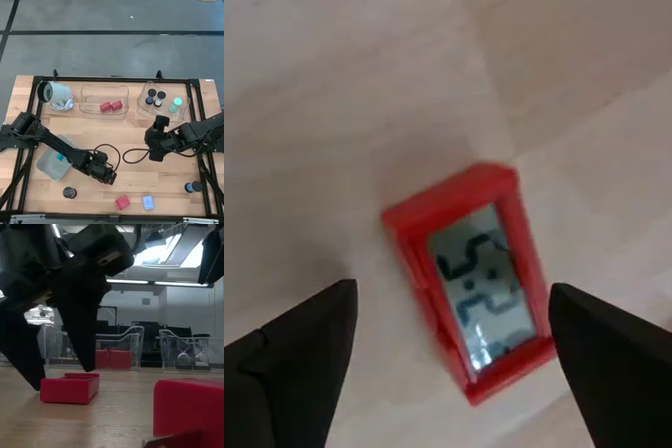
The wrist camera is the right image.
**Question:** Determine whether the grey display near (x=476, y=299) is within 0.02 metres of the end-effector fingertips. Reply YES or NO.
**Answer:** YES

